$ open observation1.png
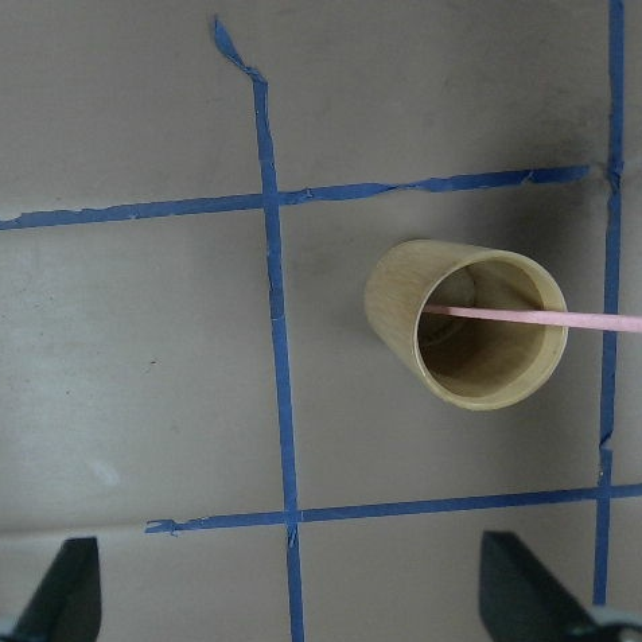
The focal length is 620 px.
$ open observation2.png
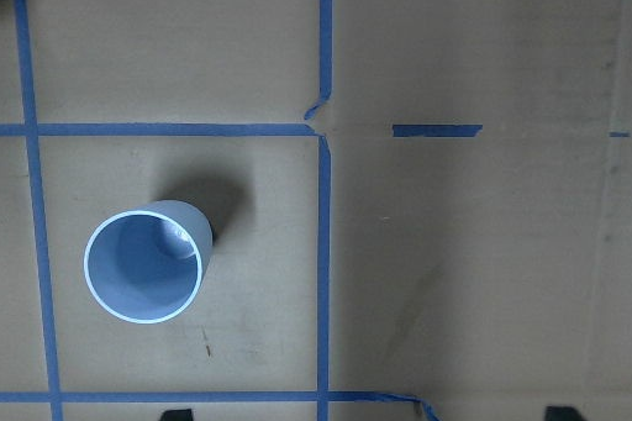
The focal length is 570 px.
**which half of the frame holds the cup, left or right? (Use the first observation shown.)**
right

